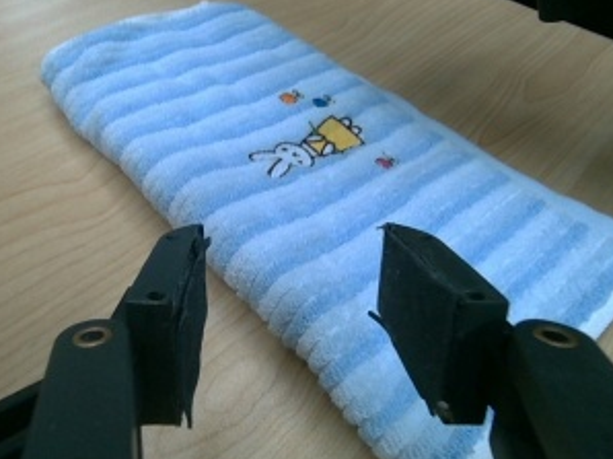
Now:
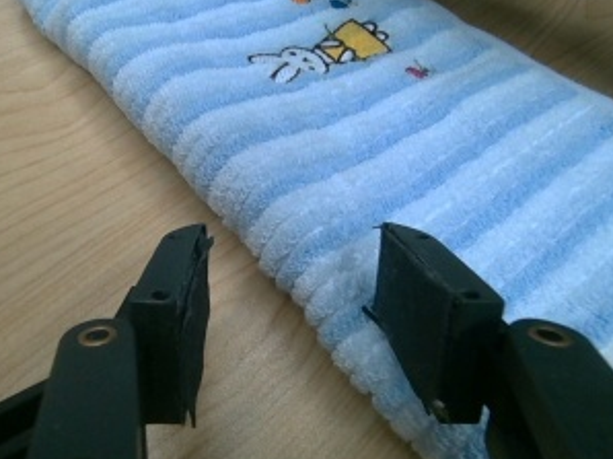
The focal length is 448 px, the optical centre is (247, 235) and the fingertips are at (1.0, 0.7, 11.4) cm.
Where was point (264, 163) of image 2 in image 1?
[267, 249]
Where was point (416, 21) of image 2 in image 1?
[383, 117]
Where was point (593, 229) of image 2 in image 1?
[521, 293]
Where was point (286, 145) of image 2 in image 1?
[283, 232]
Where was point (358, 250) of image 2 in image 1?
[346, 309]
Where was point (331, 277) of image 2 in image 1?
[323, 337]
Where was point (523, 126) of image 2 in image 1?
[466, 210]
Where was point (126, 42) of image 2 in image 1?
[152, 147]
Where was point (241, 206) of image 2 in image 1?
[252, 284]
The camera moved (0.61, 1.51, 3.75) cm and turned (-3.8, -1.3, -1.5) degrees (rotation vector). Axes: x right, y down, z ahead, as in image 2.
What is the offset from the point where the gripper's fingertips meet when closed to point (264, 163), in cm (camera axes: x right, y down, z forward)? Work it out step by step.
Match in image 1: (267, 249)
Lens distortion: small
Without the rotation = (267, 249) rotated by (3.8, 1.3, 1.5) degrees = (277, 220)
Disparity in y = 220 - 163 = 57 px
Pixels from centre = 220 - 235 = -15 px
Depth = (focal length * move down - pixels from centre * move ahead) / disparity = (448 * 1.51 - (-15) * 3.75) / 57 = (676.48 - (-56.25)) / 57 = 732.73 / 57 = 12.9 cm
Right of the camera = (x - centre x) * depth / focal length = (264 - 247) * 12.9 / 448 = 0.5 cm
Down from the camera = (y - centre y) * depth / focal length = (163 - 235) * 12.9 / 448 = -2.1 cm
Offset = (right, down, depth) - fingertips = (0.5, -2.1, 12.9) - (1.0, 0.7, 11.4) = (-0.5, -2.8, 1.5) cm
Between the fingers? no
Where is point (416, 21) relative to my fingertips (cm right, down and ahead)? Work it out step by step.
Match in image 1: (383, 117)
Lens distortion: small
Without the rotation = (383, 117) rotated by (3.8, 1.3, 1.5) degrees = (401, 87)
Disparity in y = 87 - 21 = 66 px
Pixels from centre = 87 - 235 = -148 px
Depth = (focal length * move down - pixels from centre * move ahead) / disparity = (448 * 1.51 - (-148) * 3.75) / 66 = (676.48 - (-555)) / 66 = 1231.48 / 66 = 18.7 cm
Right of the camera = (x - centre x) * depth / focal length = (416 - 247) * 18.7 / 448 = 7.1 cm
Down from the camera = (y - centre y) * depth / focal length = (21 - 235) * 18.7 / 448 = -8.9 cm
Offset = (right, down, depth) - fingertips = (7.1, -8.9, 18.7) - (1.0, 0.7, 11.4) = (6.1, -9.6, 7.3) cm
Between the fingers? no
